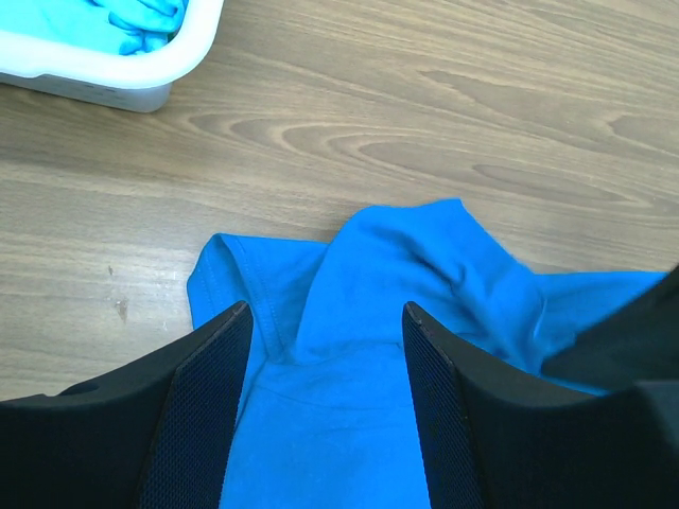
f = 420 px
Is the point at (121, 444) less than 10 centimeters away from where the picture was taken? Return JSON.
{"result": true}
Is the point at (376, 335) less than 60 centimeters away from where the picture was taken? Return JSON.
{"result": true}
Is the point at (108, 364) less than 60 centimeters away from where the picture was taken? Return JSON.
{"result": true}
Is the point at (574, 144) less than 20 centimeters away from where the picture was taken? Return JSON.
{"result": false}
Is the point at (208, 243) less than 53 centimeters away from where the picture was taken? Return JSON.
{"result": true}
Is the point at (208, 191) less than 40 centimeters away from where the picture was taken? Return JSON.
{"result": true}
